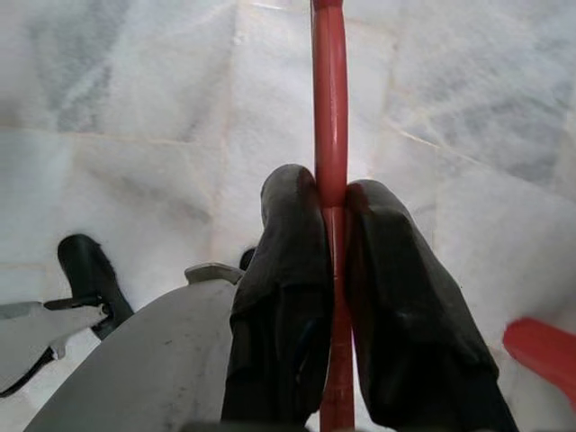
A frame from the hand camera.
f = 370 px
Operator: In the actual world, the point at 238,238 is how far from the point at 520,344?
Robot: 50.7 cm
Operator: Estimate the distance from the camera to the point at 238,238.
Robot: 62.0 cm
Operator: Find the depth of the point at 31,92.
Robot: 61.1 cm
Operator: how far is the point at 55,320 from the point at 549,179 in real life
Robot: 85.2 cm
